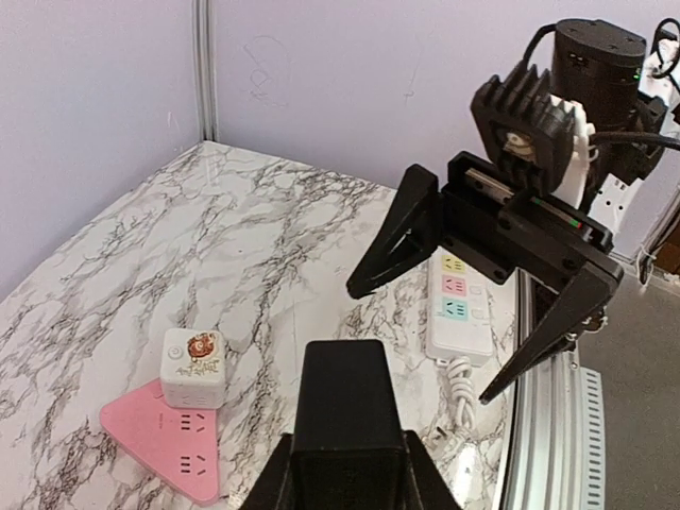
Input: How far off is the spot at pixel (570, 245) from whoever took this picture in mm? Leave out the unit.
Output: 148
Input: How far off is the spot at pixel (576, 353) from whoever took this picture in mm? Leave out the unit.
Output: 430
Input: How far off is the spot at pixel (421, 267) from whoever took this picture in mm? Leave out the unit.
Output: 525
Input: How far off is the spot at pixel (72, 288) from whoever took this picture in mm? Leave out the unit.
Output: 414
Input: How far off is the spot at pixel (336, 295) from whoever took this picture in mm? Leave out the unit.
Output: 469
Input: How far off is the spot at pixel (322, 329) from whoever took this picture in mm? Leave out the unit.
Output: 427
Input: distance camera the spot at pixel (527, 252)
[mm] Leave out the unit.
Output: 183
